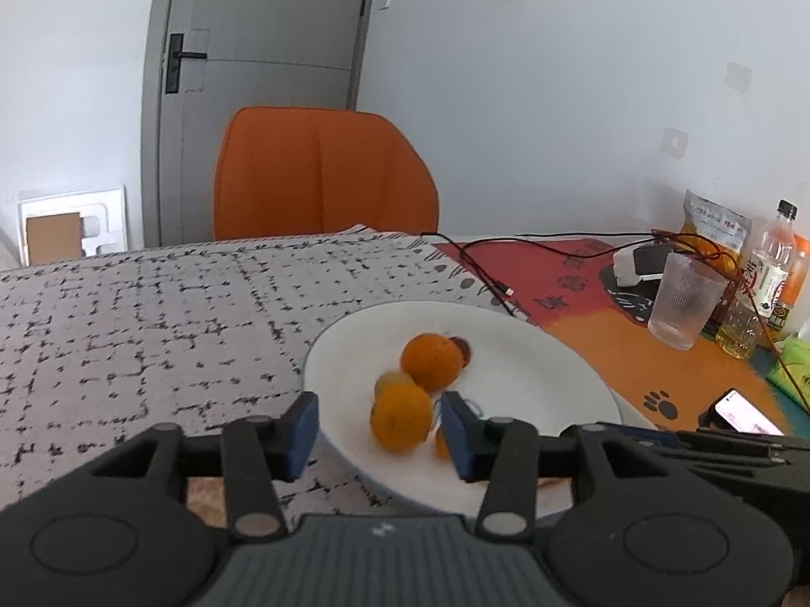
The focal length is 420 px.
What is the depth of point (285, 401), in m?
0.26
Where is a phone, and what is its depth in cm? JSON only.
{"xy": [733, 412], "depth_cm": 29.4}
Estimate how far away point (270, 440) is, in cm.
9.6
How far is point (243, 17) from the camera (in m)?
1.27
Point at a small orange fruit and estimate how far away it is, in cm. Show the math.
Pixel: (431, 358)
Edges: (411, 339), (454, 380)
Size in pixels = sqrt((454 - 411)^2 + (380 - 339)^2) = 59 px
True size: about 4.0 cm
Depth = focal length * true size / size in pixels = 420 * 4.0 / 59 = 28.5 cm
